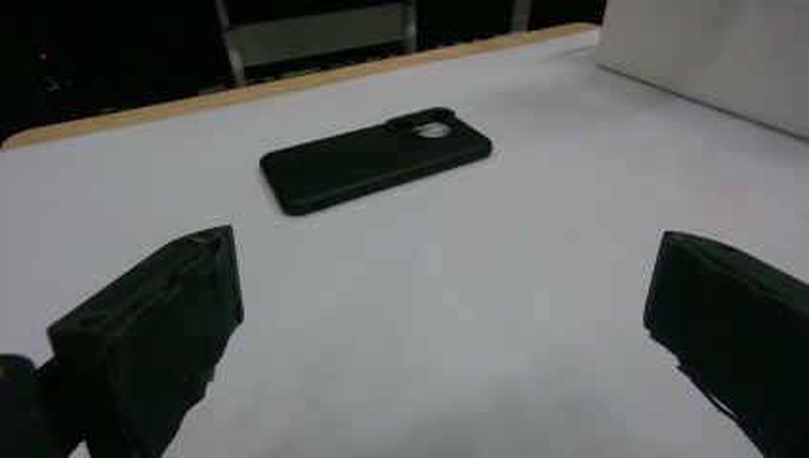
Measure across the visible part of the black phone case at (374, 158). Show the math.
True size ≈ 16.2 cm
Opposite edges: (271, 188), (474, 130)
Size in pixels = √((474 - 271)² + (188 - 130)²) = 211 px
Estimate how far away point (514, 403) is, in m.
0.168
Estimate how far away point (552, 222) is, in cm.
25.7
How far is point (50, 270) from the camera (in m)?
0.230
